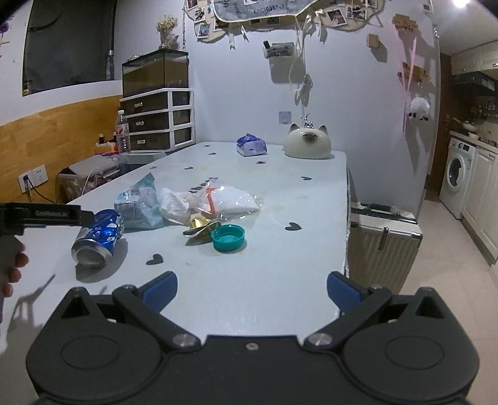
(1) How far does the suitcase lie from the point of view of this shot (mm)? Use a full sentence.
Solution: Looking through the camera, the suitcase is about 761mm away.
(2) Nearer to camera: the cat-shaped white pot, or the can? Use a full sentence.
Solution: In the comparison between the cat-shaped white pot and the can, the closer to the camera is the can.
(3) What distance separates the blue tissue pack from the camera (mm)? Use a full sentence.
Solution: In this image, the depth of the blue tissue pack is roughly 802mm.
